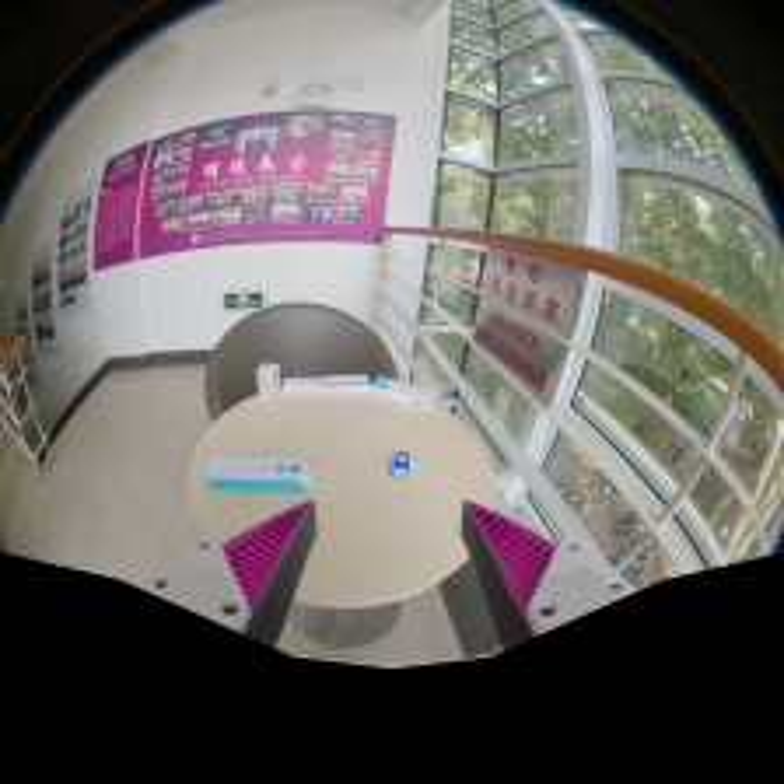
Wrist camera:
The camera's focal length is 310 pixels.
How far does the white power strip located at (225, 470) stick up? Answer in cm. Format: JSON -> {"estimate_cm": 3.2}
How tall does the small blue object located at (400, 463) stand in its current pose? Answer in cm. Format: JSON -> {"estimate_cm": 3.0}
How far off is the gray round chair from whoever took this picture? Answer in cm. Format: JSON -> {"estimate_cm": 132.1}
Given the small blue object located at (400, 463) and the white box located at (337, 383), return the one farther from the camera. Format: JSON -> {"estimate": "white box"}
